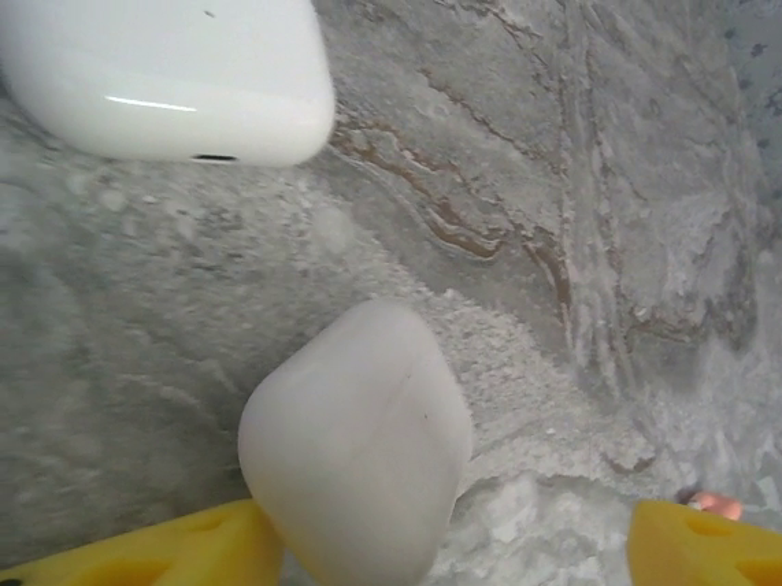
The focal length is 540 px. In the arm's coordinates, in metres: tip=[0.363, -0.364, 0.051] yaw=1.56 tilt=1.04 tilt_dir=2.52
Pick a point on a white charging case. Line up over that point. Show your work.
White charging case: pixel (206, 81)
Going straight down, the gripper lands at: (426, 531)
Offset right in the image: about -0.049 m
Offset up in the image: about 0.075 m
Image right, in the arm's axes = (cos(yaw), sin(yaw)) = (cos(1.56), sin(1.56)) = (0.011, 1.000)
Image up, in the arm's axes = (-sin(yaw), cos(yaw)) = (-1.000, 0.011)
Move = offset right * image right + offset up * image up = -0.049 * (0.011, 1.000) + 0.075 * (-1.000, 0.011) = (-0.076, -0.048) m
Target = tip + move = (0.363, -0.364) + (-0.076, -0.048) = (0.287, -0.412) m
Distance to move = sqrt((-0.076)^2 + (-0.048)^2) = 0.090 m
Lined up already (within 0.02 m)? 0.090 >= 0.02, so no
